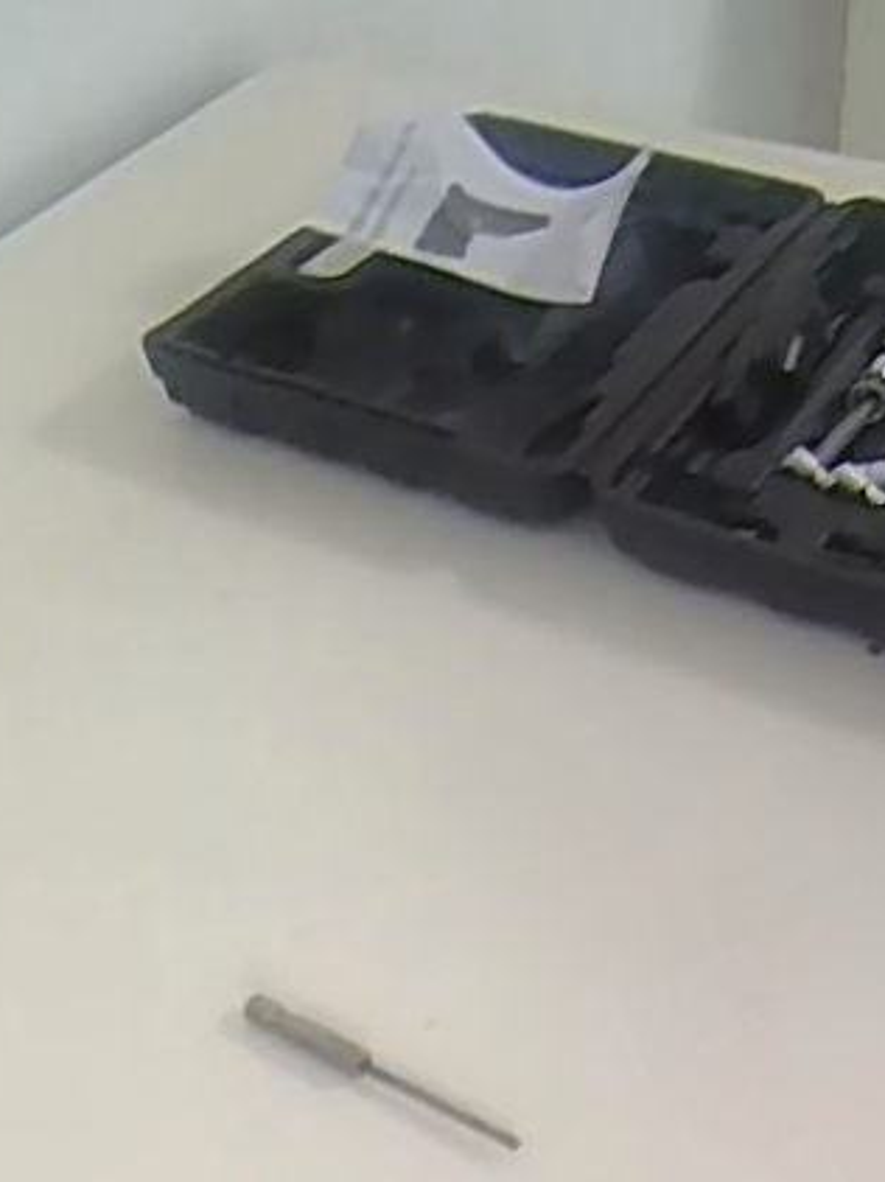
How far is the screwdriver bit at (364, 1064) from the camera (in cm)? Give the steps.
Edges: (245, 1002), (518, 1144)
Real span ≈ 7.0 cm
Span in the image = √((518 - 245)² + (1144 - 1002)²) = 308 px
Focal length ≈ 1630 px
Distance from the camera = focal length × real span / span in the image = 1630 × 7.0 / 308 = 37.0 cm
